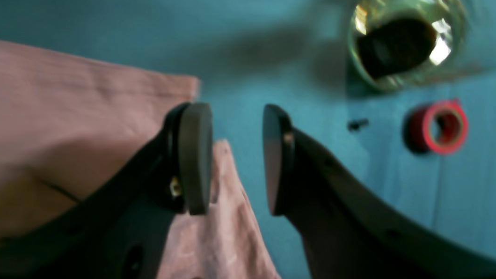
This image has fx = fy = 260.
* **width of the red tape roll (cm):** 5.7
